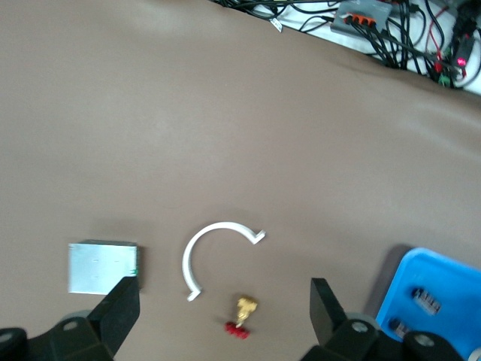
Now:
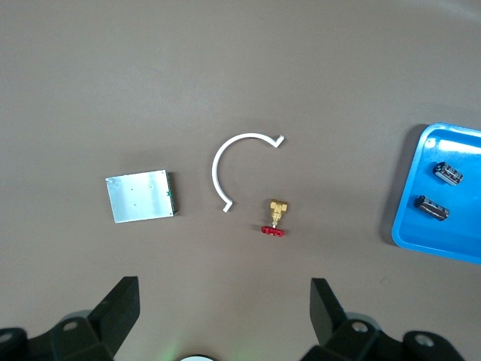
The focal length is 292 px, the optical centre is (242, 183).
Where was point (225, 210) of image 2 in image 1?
[190, 299]
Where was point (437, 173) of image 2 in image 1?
[415, 298]
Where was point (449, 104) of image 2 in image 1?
[434, 230]
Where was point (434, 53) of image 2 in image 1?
[424, 177]
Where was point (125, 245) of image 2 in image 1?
hidden
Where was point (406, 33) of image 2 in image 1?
[400, 154]
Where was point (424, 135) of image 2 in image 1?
[407, 258]
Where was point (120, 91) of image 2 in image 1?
[107, 155]
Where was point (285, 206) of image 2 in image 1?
[254, 305]
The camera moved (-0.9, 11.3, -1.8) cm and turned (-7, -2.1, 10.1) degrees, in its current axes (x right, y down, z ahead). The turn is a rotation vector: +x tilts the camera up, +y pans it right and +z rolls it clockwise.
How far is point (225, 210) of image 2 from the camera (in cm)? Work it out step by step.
In image 1: (190, 299)
Lens distortion: small
Without the rotation = (190, 299) rotated by (7, 2.1, -10.1) degrees = (220, 265)
Shift in y = 265 - 210 = 55 px
Pixels from centre = 265 - 183 = 82 px
Depth = (focal length * move down - pixels from centre * move ahead) / shift = (292 * 11.3 - 82 * (-1.8)) / 55 = (3299.6 - (-147.6)) / 55 = 3447.2 / 55 = 62.7 cm
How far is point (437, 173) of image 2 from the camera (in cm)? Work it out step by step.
In image 1: (415, 298)
Lens distortion: small
Without the rotation = (415, 298) rotated by (7, 2.1, -10.1) degrees = (438, 229)
Shift in y = 229 - 173 = 56 px
Pixels from centre = 229 - 183 = 46 px
Depth = (focal length * move down - pixels from centre * move ahead) / shift = (292 * 11.3 - 46 * (-1.8)) / 56 = (3299.6 - (-82.8)) / 56 = 3382.4 / 56 = 60.4 cm
